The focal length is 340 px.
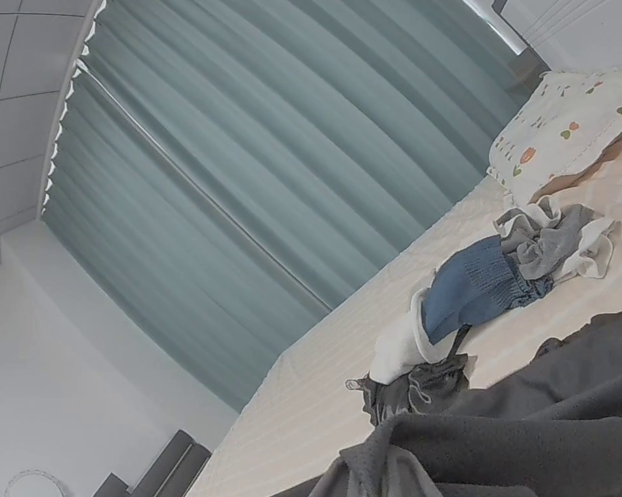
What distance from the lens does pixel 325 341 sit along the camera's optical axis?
135.4 cm

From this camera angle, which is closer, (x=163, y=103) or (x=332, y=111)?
(x=332, y=111)

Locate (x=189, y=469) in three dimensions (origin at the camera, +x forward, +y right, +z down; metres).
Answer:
(2.390, -1.040, 1.756)

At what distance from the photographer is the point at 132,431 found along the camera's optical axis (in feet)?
7.98

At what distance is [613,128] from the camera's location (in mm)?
487

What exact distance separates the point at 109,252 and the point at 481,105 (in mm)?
2905

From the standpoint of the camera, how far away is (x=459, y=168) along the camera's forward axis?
1544 millimetres

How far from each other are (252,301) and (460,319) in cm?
195.5

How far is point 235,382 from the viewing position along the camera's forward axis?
9.145 ft

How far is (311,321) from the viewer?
2217mm

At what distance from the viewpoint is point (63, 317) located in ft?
8.74

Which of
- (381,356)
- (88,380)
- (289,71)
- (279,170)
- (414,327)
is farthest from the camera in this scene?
(88,380)

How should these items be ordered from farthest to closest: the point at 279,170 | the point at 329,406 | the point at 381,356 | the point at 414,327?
the point at 279,170, the point at 329,406, the point at 381,356, the point at 414,327

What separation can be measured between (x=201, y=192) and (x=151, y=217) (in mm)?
533

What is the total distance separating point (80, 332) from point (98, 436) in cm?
89.0

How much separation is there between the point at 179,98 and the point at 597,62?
205.0 cm

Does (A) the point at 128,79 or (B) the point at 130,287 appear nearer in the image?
(A) the point at 128,79

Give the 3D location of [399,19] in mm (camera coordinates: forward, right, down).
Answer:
(1394, 376, -1077)

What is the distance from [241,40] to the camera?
1.69 metres

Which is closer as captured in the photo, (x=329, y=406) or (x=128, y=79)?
(x=329, y=406)

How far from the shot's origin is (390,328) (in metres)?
0.57

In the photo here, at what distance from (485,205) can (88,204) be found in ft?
9.62

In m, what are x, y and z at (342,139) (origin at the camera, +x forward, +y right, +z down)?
(1.704, 0.154, -0.559)
